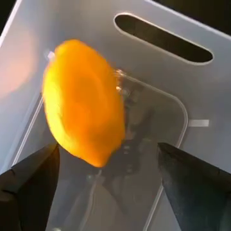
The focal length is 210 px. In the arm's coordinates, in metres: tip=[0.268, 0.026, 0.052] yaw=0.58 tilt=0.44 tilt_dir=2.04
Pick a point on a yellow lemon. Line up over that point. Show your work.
Yellow lemon: pixel (81, 109)
Going straight down, the gripper lands at: (107, 151)
Offset right in the image ~ -0.016 m
Offset up in the image ~ 0.023 m
Image right, in the arm's axes = (cos(yaw), sin(yaw)) = (cos(0.58), sin(0.58)) = (0.836, 0.548)
Image up, in the arm's axes = (-sin(yaw), cos(yaw)) = (-0.548, 0.836)
Move = offset right * image right + offset up * image up = -0.016 * (0.836, 0.548) + 0.023 * (-0.548, 0.836) = (-0.026, 0.010) m
New position = tip + move = (0.268, 0.026) + (-0.026, 0.010) = (0.242, 0.036) m
Length of the move = sqrt((-0.026)**2 + 0.010**2) = 0.028 m
Already lined up (within 0.02 m)? 0.028 >= 0.02, so no
